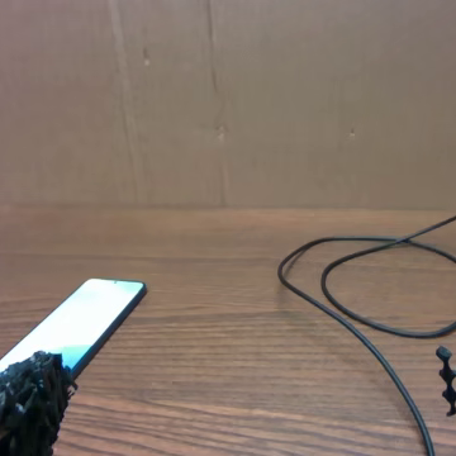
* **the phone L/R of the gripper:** left
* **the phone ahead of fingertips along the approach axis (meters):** 0.250
